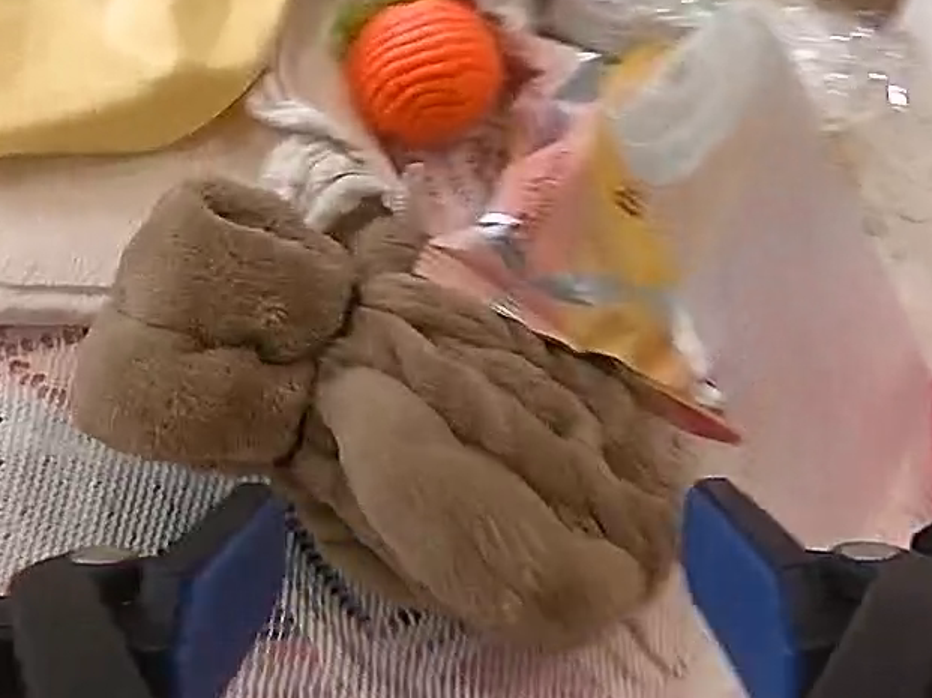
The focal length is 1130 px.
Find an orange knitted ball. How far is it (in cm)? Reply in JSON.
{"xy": [422, 65], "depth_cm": 30.2}
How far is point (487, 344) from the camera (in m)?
0.246
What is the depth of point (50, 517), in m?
0.235
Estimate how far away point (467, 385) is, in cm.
21.8
